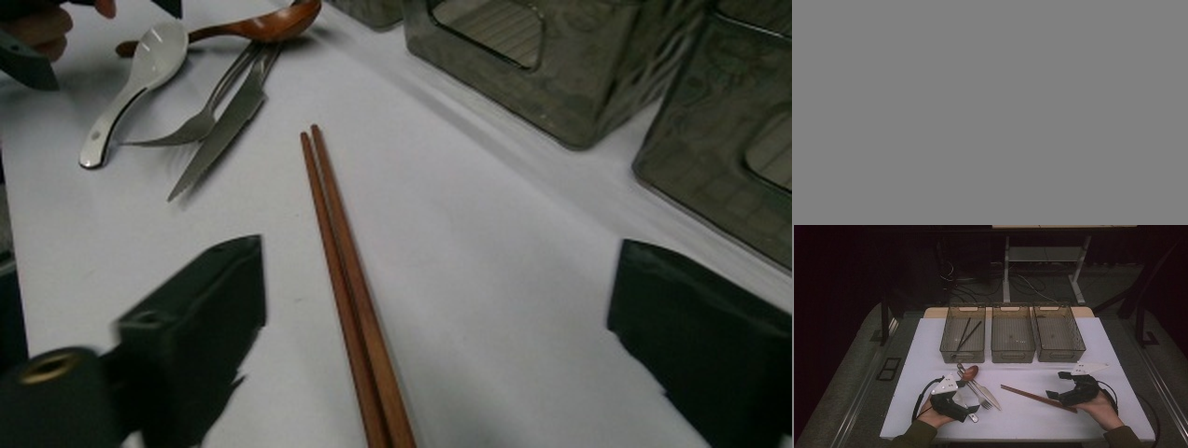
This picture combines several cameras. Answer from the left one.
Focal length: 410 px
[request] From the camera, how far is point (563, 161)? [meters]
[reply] About 0.203 metres
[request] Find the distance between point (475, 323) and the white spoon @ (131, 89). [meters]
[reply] About 0.277 metres
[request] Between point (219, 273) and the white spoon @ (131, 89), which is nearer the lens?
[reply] Point (219, 273)
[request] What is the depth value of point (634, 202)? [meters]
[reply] About 0.183 metres
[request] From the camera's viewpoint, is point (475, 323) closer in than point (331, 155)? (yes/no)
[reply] Yes
